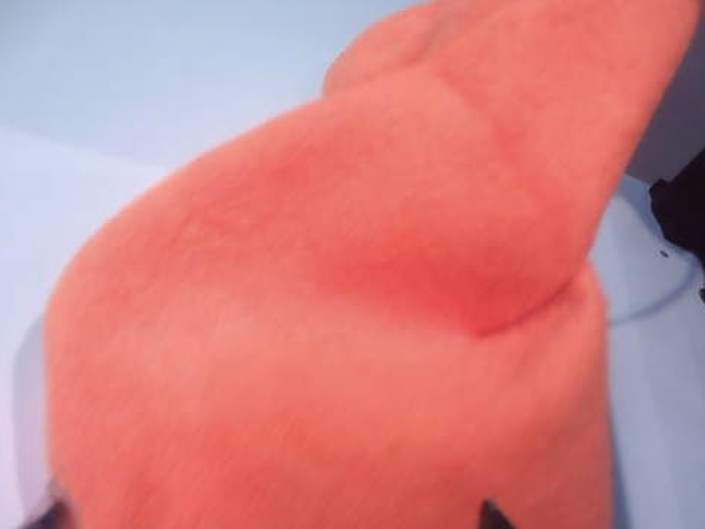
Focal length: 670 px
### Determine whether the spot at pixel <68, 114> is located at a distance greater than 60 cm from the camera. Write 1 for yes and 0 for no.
0

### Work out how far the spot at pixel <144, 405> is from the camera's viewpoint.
about 15.2 cm

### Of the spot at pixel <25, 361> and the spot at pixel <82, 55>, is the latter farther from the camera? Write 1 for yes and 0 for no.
1

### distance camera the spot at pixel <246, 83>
about 30.6 cm

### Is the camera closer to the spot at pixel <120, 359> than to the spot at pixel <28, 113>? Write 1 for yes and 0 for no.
1

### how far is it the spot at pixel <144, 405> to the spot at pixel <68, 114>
about 13.8 cm

